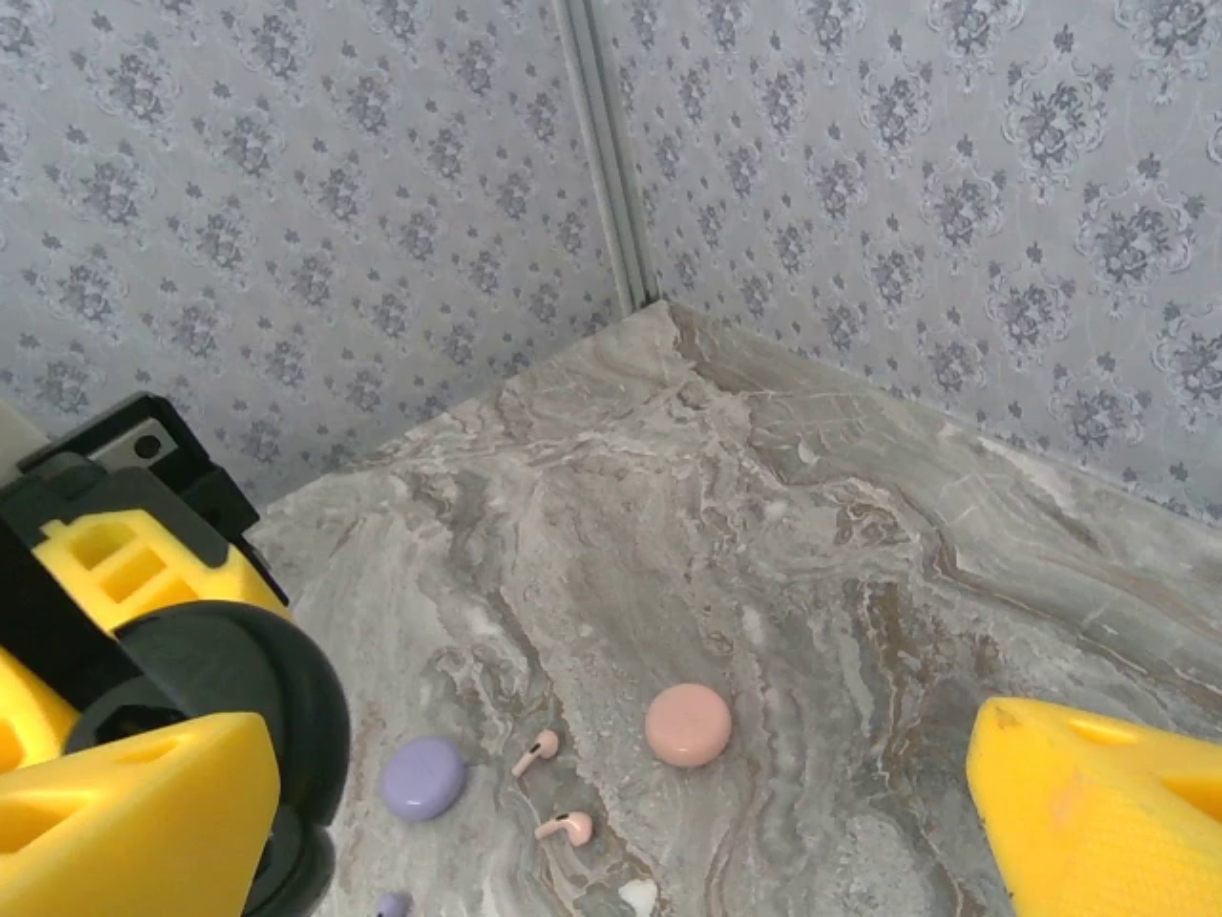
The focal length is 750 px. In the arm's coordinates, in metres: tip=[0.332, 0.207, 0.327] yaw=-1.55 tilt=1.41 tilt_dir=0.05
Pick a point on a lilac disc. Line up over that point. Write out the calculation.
Lilac disc: at (422, 780)
Spot straight below the gripper: below the image
Gap right in the image ≈ -0.169 m
Gap up in the image ≈ 0.192 m
Image right, in the arm's axes = (cos(yaw), sin(yaw)) = (cos(-1.55), sin(-1.55)) = (0.021, -1.000)
Image up, in the arm's axes = (-sin(yaw), cos(yaw)) = (1.000, 0.021)
Move = gap right × image right + gap up × image up = -0.169 × (0.021, -1.000) + 0.192 × (1.000, 0.021) = (0.188, 0.173) m
New position = tip + move = (0.332, 0.207) + (0.188, 0.173) = (0.520, 0.380) m
Length of the move = √(0.188² + 0.173²) = 0.255 m
Lined up to begin with (within 0.02 m)? 0.255 ≥ 0.02, so no
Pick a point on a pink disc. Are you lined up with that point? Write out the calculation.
Pink disc: at (690, 723)
Spot straight below the gripper: below the image
Gap right in the image ≈ -0.011 m
Gap up in the image ≈ 0.203 m
Image right, in the arm's axes = (cos(yaw), sin(yaw)) = (cos(-1.55), sin(-1.55)) = (0.021, -1.000)
Image up, in the arm's axes = (-sin(yaw), cos(yaw)) = (1.000, 0.021)
Move = gap right × image right + gap up × image up = -0.011 × (0.021, -1.000) + 0.203 × (1.000, 0.021) = (0.203, 0.015) m
New position = tip + move = (0.332, 0.207) + (0.203, 0.015) = (0.535, 0.222) m
Length of the move = √(0.203² + 0.015²) = 0.204 m
Lined up (within 0.02 m)? 0.204 ≥ 0.02, so no
